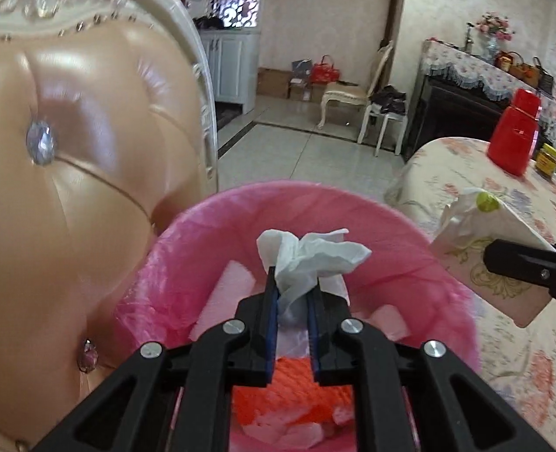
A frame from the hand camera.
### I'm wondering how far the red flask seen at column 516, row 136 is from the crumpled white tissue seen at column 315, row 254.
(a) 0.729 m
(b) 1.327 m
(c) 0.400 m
a

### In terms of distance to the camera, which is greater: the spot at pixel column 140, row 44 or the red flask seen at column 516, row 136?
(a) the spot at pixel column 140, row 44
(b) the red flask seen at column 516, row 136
b

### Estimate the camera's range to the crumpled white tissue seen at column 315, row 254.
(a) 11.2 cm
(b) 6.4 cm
a

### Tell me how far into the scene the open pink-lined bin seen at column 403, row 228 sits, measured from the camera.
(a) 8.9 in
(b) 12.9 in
a

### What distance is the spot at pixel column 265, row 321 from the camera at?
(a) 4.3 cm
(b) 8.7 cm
b

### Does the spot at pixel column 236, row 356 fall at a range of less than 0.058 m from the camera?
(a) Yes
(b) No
b

